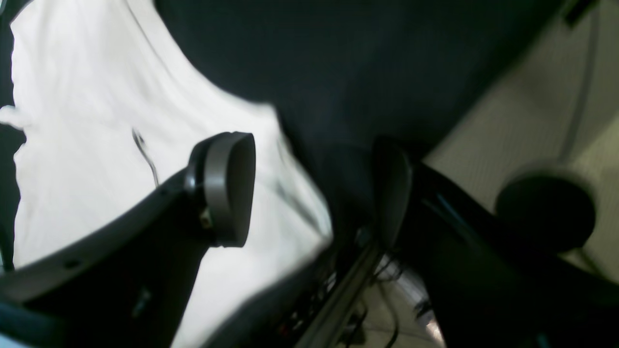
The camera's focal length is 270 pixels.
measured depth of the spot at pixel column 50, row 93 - 0.307 m
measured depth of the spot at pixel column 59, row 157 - 0.320 m
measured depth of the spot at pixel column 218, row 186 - 0.080 m
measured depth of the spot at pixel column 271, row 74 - 0.166 m
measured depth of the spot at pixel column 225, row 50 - 0.180 m
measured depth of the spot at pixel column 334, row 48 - 0.144 m
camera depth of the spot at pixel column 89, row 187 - 0.295 m
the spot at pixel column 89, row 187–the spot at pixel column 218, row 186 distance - 0.308 m
